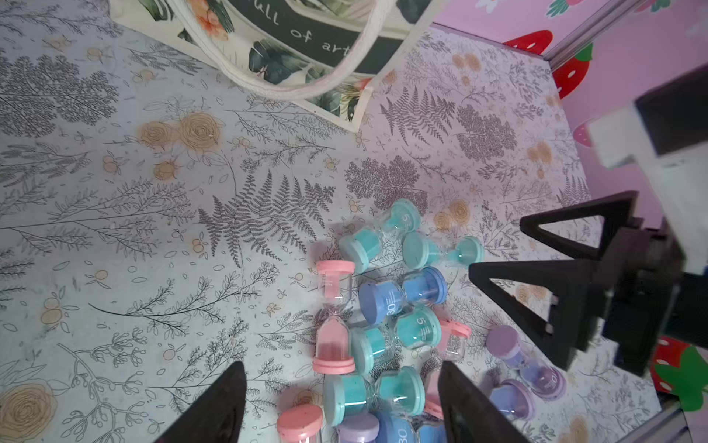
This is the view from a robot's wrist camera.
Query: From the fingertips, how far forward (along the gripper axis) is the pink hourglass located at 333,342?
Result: about 11.0 cm
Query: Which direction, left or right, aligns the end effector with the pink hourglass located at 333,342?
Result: left
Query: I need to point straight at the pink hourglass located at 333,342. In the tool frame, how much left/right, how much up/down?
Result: 1.1 cm left and 11.7 cm down
